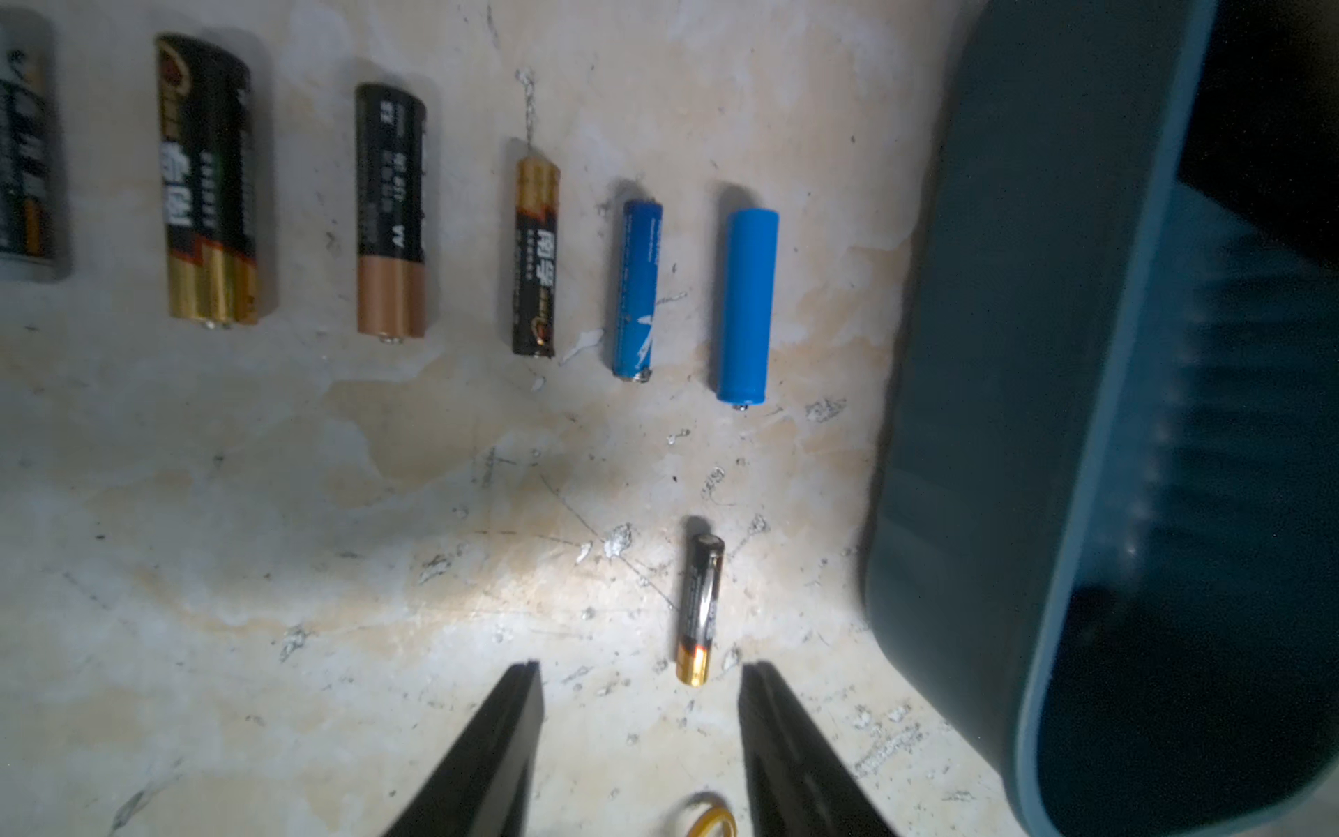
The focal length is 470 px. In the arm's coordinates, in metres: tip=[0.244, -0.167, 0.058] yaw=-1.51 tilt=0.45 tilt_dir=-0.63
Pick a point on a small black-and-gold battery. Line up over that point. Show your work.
Small black-and-gold battery: pixel (699, 605)
Spot straight below the gripper: (608, 580)
Error right in the picture ~ 0.026 m
Error up in the picture ~ -0.007 m
Picture right, in the arm's axes = (cos(yaw), sin(yaw)) = (cos(-1.51), sin(-1.51)) = (0.061, -0.998)
Picture up, in the arm's axes = (-sin(yaw), cos(yaw)) = (0.998, 0.061)
Move = error right * picture right + error up * picture up = 0.026 * (0.061, -0.998) + (-0.007) * (0.998, 0.061) = (-0.005, -0.026) m
Target = tip + move = (0.244, -0.167) + (-0.005, -0.026) = (0.239, -0.193) m
Length of the move = sqrt((-0.005)**2 + (-0.026)**2) = 0.026 m
Lined up to begin with (within 0.02 m)? 0.026 >= 0.02, so no
